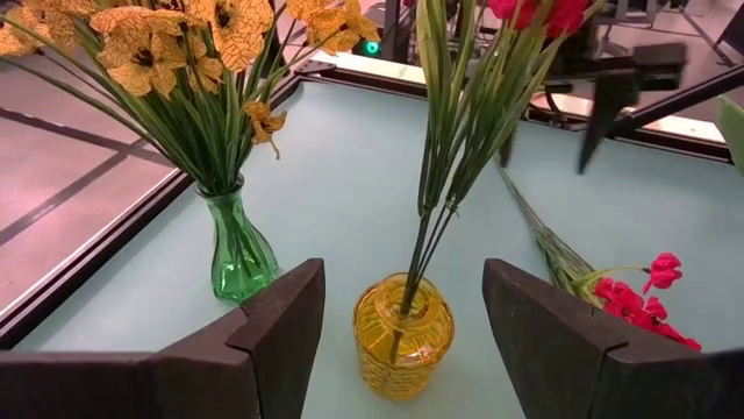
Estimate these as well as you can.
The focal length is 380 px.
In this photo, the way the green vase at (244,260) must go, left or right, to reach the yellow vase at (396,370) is right.
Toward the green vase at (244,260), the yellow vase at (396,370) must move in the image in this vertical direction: up.
